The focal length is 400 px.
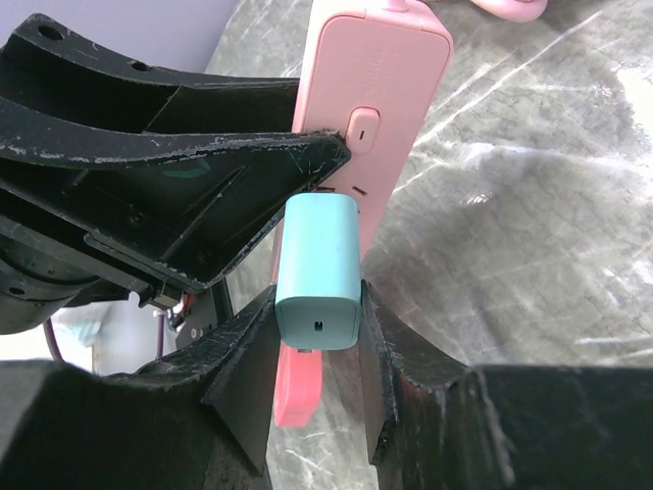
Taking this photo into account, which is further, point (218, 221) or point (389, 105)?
point (218, 221)

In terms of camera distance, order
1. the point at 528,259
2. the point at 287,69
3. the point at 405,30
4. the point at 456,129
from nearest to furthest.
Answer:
the point at 405,30 → the point at 528,259 → the point at 456,129 → the point at 287,69

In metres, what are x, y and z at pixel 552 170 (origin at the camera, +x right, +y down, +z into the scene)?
(0.096, -0.031, 0.175)

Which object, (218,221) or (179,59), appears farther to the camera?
(179,59)

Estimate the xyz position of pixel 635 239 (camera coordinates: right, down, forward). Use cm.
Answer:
(11.3, -0.1, 14.9)

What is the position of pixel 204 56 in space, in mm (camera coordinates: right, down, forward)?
(-183, -262, 562)

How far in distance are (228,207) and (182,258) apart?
1.09 inches

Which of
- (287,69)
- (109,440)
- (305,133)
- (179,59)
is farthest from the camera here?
(179,59)

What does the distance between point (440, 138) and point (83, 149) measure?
17.2cm

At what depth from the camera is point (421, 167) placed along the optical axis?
0.757ft

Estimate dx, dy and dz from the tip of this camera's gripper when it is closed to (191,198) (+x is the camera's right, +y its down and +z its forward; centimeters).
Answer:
(-4.8, -3.5, 0.1)

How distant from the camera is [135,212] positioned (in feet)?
0.491

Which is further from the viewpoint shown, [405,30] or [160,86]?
[160,86]

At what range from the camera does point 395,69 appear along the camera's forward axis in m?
0.126

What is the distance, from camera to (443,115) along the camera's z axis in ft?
0.734

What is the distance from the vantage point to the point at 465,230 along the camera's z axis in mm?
204

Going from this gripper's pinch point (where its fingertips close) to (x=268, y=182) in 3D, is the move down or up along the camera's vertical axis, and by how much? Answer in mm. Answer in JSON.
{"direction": "up", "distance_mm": 41}

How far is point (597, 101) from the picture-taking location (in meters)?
0.164

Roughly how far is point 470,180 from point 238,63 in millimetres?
344

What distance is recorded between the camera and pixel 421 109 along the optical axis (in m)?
0.137

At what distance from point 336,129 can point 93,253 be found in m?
0.102

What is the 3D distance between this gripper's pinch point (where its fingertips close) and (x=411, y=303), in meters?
0.090

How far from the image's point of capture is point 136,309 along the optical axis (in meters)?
0.624

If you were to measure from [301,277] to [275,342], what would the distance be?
0.035 meters

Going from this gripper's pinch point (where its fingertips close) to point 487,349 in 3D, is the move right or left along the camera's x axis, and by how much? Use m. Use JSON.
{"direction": "right", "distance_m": 0.077}

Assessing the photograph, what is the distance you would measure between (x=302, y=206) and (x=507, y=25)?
0.495 ft

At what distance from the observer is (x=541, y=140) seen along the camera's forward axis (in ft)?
0.592
